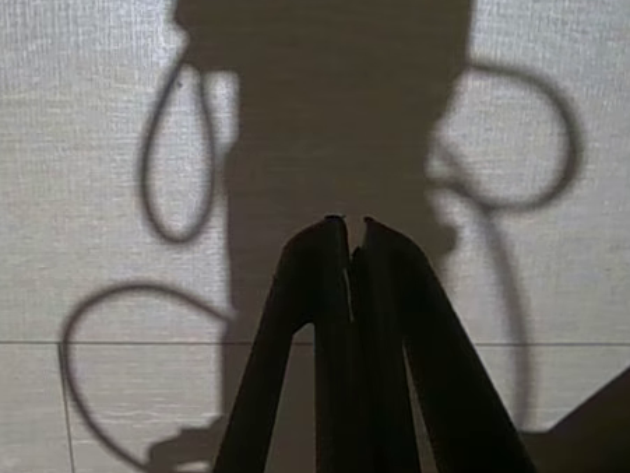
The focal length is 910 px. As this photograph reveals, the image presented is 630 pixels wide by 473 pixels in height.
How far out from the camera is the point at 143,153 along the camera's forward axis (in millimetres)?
440

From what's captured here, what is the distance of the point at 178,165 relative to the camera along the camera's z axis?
443 mm

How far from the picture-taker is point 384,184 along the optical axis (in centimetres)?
44.9

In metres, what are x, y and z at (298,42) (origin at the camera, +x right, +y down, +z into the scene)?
(-0.008, -0.089, 0.425)

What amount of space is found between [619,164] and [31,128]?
0.930 feet

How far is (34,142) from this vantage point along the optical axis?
0.44 meters

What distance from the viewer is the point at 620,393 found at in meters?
0.49

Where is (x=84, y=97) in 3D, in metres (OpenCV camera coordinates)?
(-0.109, -0.066, 0.429)

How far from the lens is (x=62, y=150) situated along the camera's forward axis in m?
0.44

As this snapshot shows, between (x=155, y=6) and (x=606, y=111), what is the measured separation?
21.6 cm

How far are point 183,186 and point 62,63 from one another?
81 millimetres

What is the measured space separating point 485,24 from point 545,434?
0.22 m

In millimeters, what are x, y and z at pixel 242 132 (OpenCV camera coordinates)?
(-35, -49, 438)

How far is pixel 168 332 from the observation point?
47.3 centimetres

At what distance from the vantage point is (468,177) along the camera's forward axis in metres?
0.45

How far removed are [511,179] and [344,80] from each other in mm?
96

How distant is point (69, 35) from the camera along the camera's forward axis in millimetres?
419
